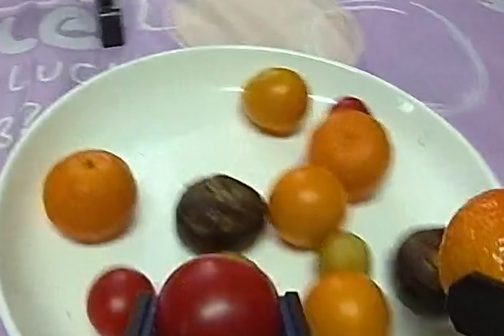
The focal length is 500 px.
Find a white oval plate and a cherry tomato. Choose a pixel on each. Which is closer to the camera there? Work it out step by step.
White oval plate: pixel (167, 111), depth ~ 29.0 cm
Cherry tomato: pixel (217, 306), depth ~ 10.5 cm
Comparison: 10.5 < 29.0
Closer: cherry tomato
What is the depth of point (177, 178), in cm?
26.4
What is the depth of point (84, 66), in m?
0.33
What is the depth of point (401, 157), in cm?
28.1
